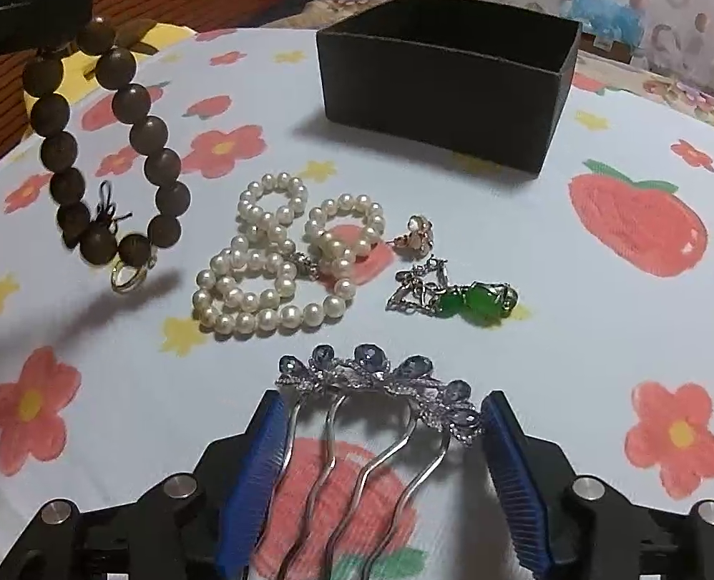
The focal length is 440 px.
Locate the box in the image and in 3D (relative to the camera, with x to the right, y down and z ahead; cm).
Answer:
(443, 79), at (4.0, -10.1, 19.2)

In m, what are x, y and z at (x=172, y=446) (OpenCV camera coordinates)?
(-0.060, 0.050, 0.128)

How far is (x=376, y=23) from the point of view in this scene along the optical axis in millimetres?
248

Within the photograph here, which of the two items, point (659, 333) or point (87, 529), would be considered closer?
point (87, 529)

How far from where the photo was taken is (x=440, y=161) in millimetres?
215

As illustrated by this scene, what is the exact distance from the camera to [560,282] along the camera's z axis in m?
0.161

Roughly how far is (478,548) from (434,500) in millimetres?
19

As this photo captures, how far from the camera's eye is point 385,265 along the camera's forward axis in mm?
171

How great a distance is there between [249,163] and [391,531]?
0.190 meters

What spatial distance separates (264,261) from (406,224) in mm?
62

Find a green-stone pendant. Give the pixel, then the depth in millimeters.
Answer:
(461, 301), 155 millimeters

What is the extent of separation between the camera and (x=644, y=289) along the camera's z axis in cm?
15.5

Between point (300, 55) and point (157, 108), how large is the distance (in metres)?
0.127

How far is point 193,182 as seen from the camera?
0.720ft

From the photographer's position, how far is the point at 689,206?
187mm

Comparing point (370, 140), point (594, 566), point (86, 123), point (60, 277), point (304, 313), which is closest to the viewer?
point (594, 566)

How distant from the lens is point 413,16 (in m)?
0.278

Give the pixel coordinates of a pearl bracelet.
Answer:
[279, 269]

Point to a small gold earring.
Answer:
(418, 233)

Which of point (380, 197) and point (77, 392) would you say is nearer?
point (77, 392)

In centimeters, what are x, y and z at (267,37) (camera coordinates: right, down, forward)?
(-9.2, -25.0, 38.0)
